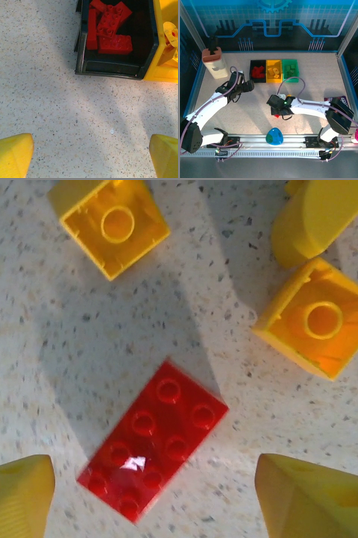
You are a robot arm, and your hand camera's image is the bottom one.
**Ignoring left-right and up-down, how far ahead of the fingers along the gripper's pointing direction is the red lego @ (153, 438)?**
0.021 meters

